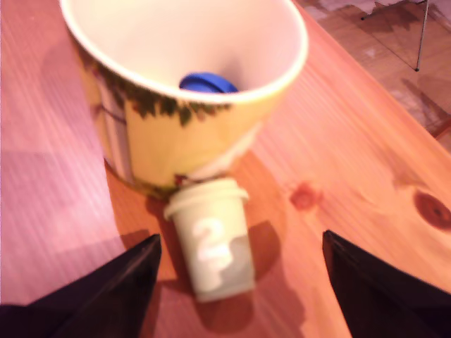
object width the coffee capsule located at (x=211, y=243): 2.7 centimeters
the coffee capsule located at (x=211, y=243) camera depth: 11.8 centimeters
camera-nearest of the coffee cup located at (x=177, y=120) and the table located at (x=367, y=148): The coffee cup
